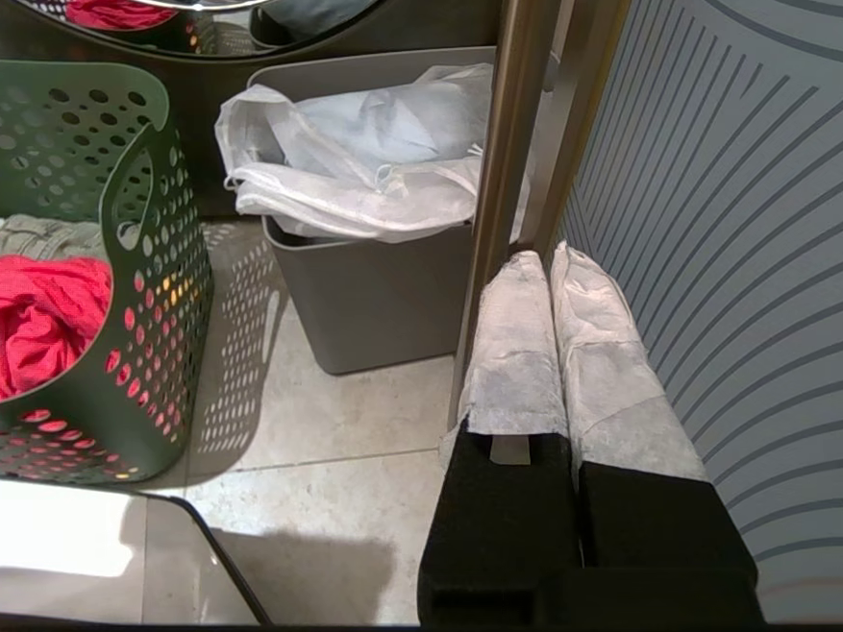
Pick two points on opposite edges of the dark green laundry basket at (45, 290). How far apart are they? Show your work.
Physical size ~ 41.6 cm
Edge pixels: (45, 63), (45, 478)
Size in the image = 478 - 63 = 415 px
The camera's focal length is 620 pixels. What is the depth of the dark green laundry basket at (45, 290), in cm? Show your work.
Depth = focal length * physical size / size in the image = 620 * 41.6 / 415 = 62.1 cm
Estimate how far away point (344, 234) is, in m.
0.543
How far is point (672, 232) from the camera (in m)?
0.318
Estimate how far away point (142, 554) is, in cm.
65.3
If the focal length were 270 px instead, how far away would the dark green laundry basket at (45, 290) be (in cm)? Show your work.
Depth = focal length * physical size / size in the image = 270 * 41.6 / 415 = 27.1 cm
